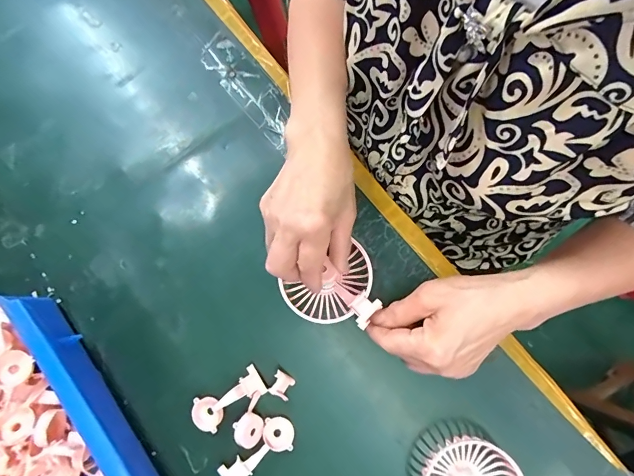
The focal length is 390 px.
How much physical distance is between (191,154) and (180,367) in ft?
0.74

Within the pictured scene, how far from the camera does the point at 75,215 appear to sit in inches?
16.29

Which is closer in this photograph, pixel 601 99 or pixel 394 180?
pixel 601 99

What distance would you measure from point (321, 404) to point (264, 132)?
0.954 feet

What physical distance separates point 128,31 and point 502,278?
0.48 meters

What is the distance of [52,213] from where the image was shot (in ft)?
1.36

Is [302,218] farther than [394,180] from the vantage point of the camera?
No

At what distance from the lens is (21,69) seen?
442 millimetres

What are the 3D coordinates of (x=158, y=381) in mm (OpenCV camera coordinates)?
(-155, 141, 381)

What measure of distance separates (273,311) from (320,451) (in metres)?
0.14

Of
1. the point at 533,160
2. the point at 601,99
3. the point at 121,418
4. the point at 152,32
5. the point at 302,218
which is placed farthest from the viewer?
the point at 152,32

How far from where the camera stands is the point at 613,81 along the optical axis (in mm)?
191

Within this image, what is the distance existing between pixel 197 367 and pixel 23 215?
0.25 m

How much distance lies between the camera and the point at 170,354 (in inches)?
15.15

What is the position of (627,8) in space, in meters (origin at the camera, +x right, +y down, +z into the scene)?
(0.136, -0.101, 0.169)

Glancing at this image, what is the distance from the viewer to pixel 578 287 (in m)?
0.30

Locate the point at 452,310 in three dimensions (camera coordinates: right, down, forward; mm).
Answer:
(111, 59, 315)

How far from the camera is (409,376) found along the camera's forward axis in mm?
387

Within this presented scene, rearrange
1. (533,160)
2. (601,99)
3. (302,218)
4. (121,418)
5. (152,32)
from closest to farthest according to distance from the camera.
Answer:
1. (601,99)
2. (533,160)
3. (302,218)
4. (121,418)
5. (152,32)

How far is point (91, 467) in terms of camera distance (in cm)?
33.1

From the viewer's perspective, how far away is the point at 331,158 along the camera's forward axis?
0.32 meters

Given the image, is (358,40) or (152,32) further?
(152,32)
